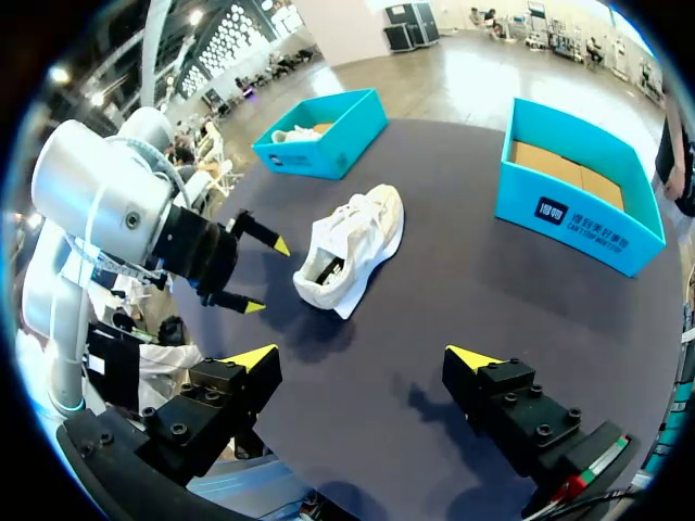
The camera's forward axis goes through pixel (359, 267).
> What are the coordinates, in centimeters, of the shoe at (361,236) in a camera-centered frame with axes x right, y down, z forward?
[-0.3, -5.1, 37.5]
